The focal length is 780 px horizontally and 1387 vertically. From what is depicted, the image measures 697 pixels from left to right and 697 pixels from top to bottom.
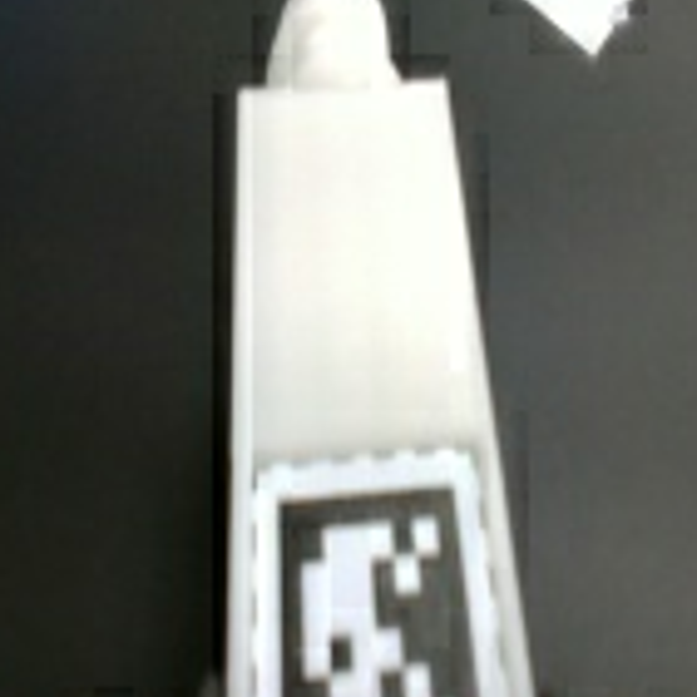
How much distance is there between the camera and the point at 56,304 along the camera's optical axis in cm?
13.8

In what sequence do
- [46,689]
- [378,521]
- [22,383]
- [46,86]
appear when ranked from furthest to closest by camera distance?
[46,86]
[22,383]
[46,689]
[378,521]

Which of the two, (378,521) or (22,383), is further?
(22,383)

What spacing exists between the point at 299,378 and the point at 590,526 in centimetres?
6.4

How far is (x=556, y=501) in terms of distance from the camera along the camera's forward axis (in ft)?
0.416

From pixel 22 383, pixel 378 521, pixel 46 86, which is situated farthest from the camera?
pixel 46 86

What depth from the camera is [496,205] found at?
0.153 m

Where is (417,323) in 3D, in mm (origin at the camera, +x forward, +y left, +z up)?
(90, -8, 2)

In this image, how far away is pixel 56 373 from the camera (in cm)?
13.2

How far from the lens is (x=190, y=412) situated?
0.130m

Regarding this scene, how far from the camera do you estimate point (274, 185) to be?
0.278 ft

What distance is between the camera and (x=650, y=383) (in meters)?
0.138

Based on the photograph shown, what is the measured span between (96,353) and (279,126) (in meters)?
0.060

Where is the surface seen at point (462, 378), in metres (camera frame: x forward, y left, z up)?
(0.089, -0.013, -0.002)

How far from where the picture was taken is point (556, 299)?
0.472ft

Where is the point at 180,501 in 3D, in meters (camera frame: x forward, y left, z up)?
(0.123, 0.027, -0.014)

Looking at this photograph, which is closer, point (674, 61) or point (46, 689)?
point (46, 689)

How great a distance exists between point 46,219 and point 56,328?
1.6 cm

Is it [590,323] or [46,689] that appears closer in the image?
[46,689]

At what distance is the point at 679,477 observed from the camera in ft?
0.426

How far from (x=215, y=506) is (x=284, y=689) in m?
0.060

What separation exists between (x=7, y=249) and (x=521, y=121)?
0.333 ft
